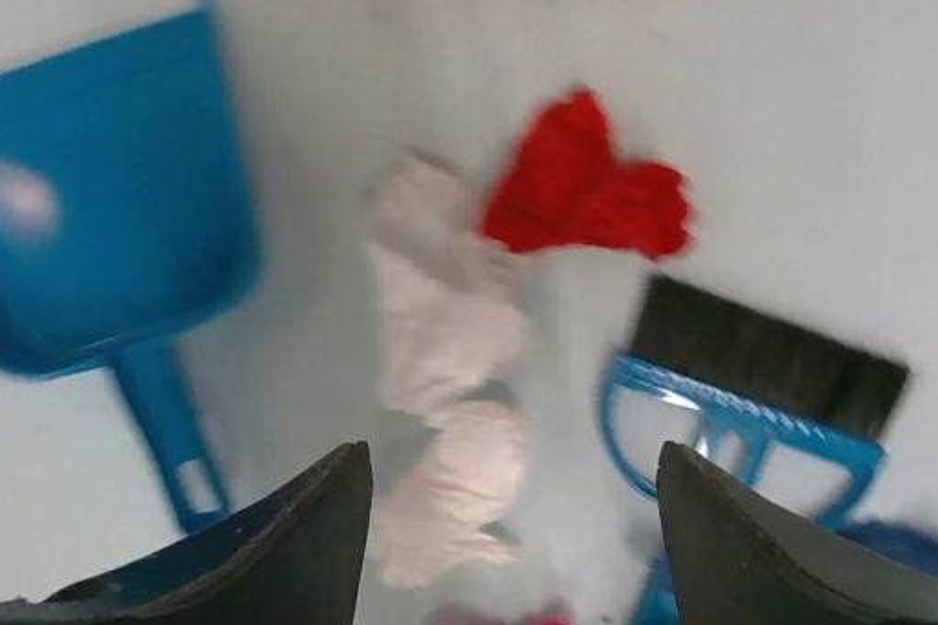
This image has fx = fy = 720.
> Estimate how far the thin blue tool handle at (150, 381) sits to the left or right of the gripper tips. Tell me briefly.
Just about 13.0 centimeters left.
> How far away along the pointing direction is the thin blue tool handle at (150, 381) from the gripper fingertips? Tell me briefly.
Around 8.0 centimeters forward.
